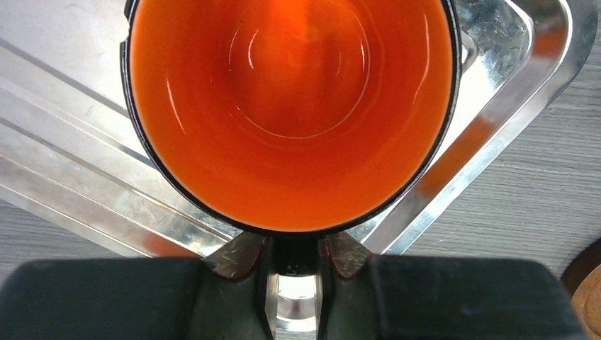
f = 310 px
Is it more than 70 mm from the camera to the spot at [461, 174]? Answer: yep
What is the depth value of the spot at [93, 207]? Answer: The photo places the spot at [93, 207] at a depth of 196 mm.
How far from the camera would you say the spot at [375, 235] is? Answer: In camera coordinates, the spot at [375, 235] has a depth of 196 mm.
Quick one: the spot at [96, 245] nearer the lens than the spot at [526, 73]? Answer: nope
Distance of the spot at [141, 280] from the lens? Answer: Relative to the camera, the spot at [141, 280] sits at a depth of 32 mm.
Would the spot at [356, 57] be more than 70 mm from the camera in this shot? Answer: yep
